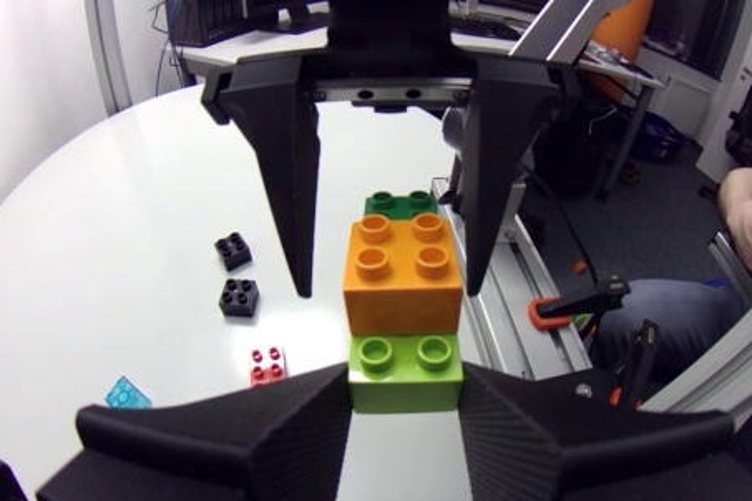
Working up from the photo's lower edge, would the orange two-by-four brick near column 404, row 289 be met later than the green brick near column 407, row 372?
a: no
b: yes
b
Looking from the bottom of the picture upward, is the green brick near column 407, row 372 seen earlier than the orange two-by-four brick near column 404, row 289?
a: no
b: yes
b
